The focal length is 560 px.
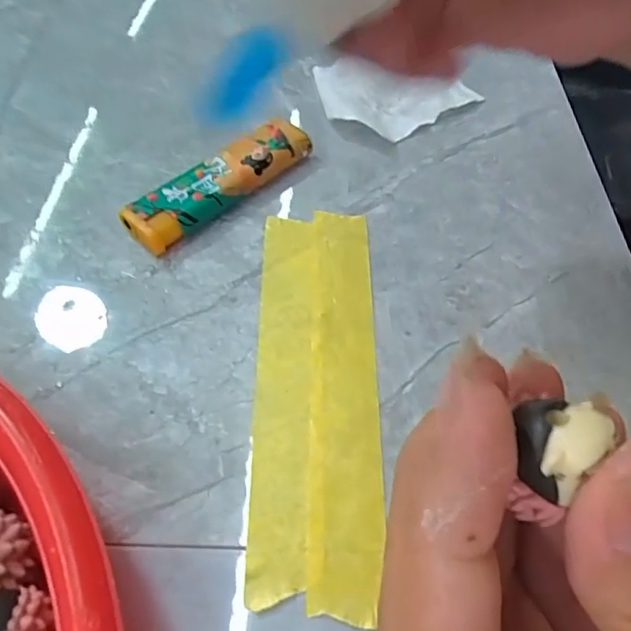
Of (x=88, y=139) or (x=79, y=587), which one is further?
(x=88, y=139)

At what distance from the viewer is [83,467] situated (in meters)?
0.152

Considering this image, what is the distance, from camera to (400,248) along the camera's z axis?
0.196 metres

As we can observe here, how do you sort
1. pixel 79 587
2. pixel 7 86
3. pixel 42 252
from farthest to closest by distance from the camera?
1. pixel 7 86
2. pixel 42 252
3. pixel 79 587

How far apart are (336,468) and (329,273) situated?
68 mm

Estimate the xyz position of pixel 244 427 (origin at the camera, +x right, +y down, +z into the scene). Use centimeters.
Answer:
(-2.0, 3.2, 15.7)

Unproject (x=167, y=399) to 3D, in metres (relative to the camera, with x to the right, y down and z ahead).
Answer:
(-0.044, 0.025, 0.164)

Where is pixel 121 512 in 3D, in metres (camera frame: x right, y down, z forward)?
(-0.050, 0.051, 0.144)

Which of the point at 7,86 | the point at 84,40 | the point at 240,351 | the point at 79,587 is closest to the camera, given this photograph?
the point at 79,587

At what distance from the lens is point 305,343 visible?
0.572 ft

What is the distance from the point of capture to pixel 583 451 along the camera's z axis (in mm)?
79

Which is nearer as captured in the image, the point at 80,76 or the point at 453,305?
the point at 453,305

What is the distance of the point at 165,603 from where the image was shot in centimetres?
13.2

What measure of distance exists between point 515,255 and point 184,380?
0.391ft

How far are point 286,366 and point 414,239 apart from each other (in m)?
0.069

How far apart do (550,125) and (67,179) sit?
201 millimetres

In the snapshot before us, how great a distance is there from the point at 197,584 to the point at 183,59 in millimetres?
239

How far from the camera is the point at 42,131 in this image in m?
0.243

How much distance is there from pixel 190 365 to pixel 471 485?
0.112 meters

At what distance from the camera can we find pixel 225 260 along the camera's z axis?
0.195 meters

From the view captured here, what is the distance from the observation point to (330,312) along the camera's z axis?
0.592 feet

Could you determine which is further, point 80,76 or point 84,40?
point 84,40

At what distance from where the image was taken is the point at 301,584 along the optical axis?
133mm
